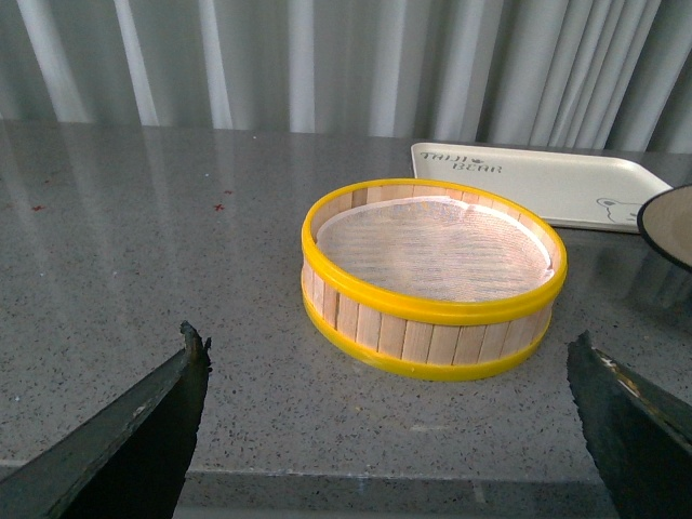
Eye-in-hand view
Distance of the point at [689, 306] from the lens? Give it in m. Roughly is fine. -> Looks like 0.40 m.
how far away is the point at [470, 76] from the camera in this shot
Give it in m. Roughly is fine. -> Close to 0.72 m.
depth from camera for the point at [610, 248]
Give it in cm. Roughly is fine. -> Close to 49 cm.
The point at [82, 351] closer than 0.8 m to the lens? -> yes
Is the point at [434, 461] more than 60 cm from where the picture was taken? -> no
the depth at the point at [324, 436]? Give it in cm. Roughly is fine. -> The camera is 26 cm from the point at [324, 436].
